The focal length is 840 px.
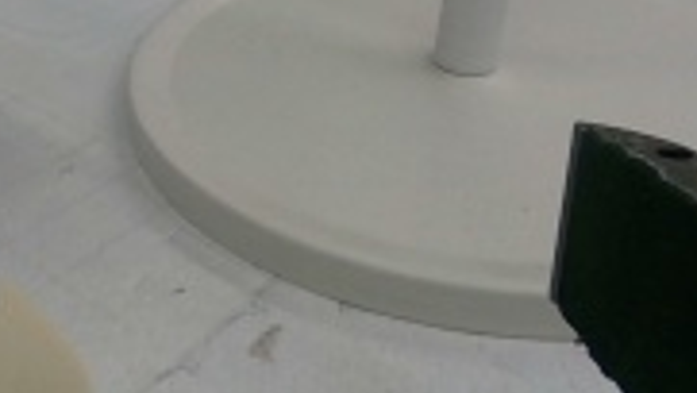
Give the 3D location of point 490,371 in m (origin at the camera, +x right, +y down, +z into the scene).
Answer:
(0.027, 0.034, 0.176)

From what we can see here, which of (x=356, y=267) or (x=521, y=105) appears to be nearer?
(x=356, y=267)

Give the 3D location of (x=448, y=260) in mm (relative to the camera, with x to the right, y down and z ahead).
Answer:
(20, 13, 183)

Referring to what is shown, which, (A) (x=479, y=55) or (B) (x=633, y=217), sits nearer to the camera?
(B) (x=633, y=217)

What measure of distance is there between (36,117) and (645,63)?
184mm

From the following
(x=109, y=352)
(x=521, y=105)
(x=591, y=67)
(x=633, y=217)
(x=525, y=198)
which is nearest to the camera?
(x=633, y=217)

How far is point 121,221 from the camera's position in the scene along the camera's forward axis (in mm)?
205

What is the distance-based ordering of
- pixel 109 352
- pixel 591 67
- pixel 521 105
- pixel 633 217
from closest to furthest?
pixel 633 217
pixel 109 352
pixel 521 105
pixel 591 67

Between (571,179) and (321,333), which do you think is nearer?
(571,179)

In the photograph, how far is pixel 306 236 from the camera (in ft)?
0.617

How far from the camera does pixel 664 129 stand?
23.7 centimetres

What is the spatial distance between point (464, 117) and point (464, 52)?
3.1cm

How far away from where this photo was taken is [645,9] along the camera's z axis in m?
0.304

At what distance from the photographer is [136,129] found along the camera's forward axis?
22.8 centimetres

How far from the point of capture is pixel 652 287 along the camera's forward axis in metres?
0.094

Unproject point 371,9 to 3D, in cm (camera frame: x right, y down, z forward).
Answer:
(0.7, -6.6, 29.9)

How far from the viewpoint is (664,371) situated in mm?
93

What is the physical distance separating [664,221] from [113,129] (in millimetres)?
180

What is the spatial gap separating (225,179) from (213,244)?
1.6 cm

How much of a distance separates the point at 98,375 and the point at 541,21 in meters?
0.197

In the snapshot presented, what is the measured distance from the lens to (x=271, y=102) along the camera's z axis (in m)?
0.236

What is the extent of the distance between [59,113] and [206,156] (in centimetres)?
6.2

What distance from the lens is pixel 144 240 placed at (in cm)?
19.9
